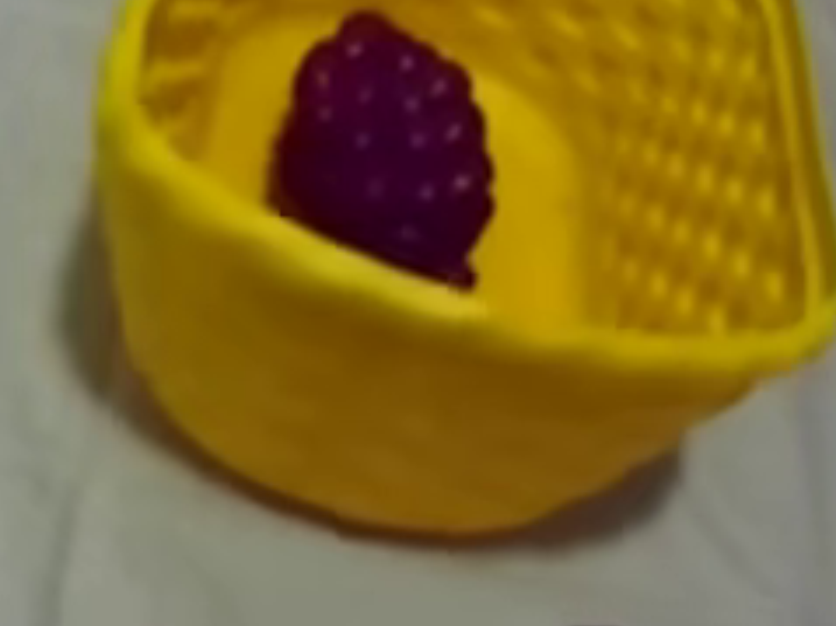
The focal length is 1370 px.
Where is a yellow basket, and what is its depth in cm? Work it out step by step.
Location: (299, 396)
Endpoints: (116, 23), (833, 330)
Span in the image = sqrt((833 - 116)^2 + (330 - 23)^2) = 780 px
Actual span ≈ 17.1 cm
Depth = focal length * actual span / span in the image = 1370 * 17.1 / 780 = 30.0 cm
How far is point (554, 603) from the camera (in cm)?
36.1
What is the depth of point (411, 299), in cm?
26.3
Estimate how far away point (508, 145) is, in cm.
45.7
